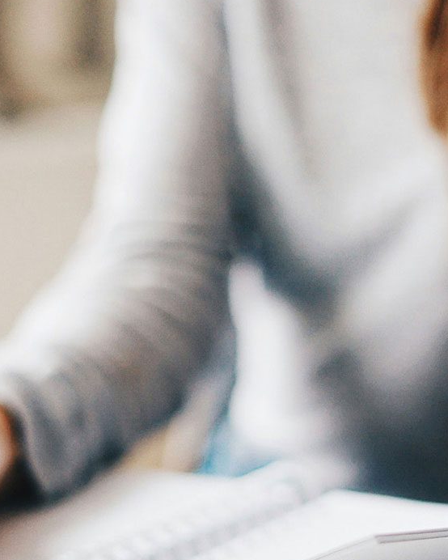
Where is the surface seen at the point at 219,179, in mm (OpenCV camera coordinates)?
(-3, -72, 903)

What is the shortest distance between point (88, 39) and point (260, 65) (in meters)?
1.03

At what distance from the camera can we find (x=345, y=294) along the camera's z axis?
3.00 feet

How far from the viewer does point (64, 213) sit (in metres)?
1.79

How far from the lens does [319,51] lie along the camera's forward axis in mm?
925

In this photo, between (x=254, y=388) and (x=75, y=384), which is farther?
(x=254, y=388)

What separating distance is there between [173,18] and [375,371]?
29 centimetres

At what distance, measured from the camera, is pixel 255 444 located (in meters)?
0.94

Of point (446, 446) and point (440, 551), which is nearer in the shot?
point (440, 551)

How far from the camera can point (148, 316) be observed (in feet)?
2.64

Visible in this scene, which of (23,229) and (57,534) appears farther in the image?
(23,229)

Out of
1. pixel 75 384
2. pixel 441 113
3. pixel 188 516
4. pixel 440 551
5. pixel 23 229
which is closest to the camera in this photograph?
pixel 440 551

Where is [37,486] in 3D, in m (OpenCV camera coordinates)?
(-0.10, 0.11, 0.65)

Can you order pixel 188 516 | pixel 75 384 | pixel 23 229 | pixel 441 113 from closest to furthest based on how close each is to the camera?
pixel 188 516 < pixel 75 384 < pixel 441 113 < pixel 23 229

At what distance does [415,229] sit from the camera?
0.88 meters

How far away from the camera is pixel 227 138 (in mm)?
940

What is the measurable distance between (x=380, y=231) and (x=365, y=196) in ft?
0.09

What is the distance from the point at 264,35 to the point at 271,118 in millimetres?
61

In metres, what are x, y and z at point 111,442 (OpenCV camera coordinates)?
(-0.07, 0.09, 0.73)

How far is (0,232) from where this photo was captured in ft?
5.62

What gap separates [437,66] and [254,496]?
373mm

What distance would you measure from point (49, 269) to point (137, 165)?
95 centimetres

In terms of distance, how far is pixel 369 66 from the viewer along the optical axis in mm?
906
